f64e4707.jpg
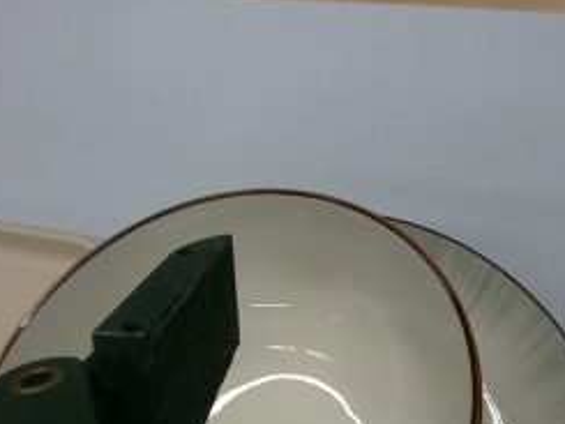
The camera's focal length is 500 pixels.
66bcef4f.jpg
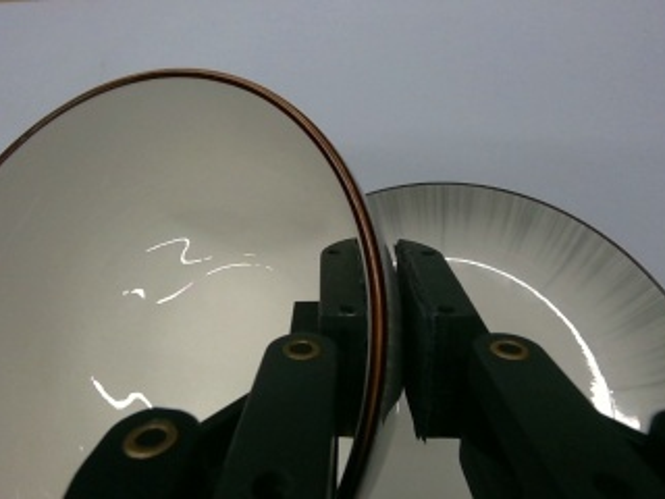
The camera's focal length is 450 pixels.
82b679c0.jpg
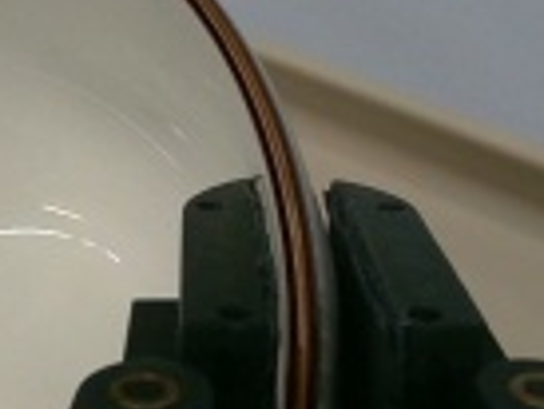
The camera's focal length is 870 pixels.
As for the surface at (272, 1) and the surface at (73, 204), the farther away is the surface at (272, 1).
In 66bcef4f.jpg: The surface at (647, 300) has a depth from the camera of sixteen centimetres.
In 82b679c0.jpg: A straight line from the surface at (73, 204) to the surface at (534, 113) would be eight centimetres long.
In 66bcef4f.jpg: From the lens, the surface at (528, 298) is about nineteen centimetres away.
